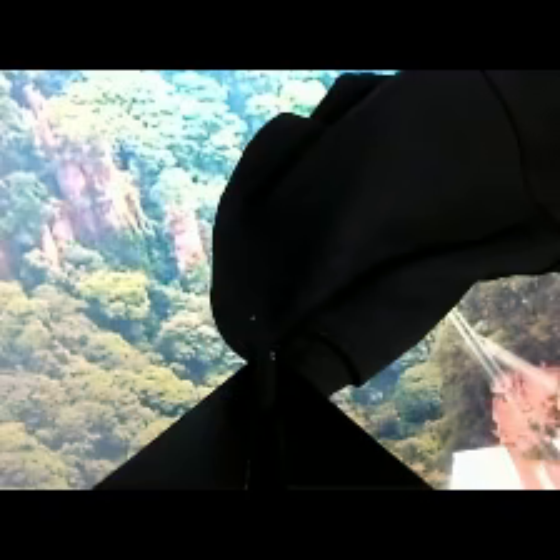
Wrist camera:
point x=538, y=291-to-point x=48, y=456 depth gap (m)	0.063
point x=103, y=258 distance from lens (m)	0.374
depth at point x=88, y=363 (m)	0.401
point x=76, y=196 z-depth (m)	0.360
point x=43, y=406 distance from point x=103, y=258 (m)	0.120
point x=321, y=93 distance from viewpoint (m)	0.333
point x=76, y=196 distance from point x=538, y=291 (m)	0.286
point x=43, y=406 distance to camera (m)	0.415
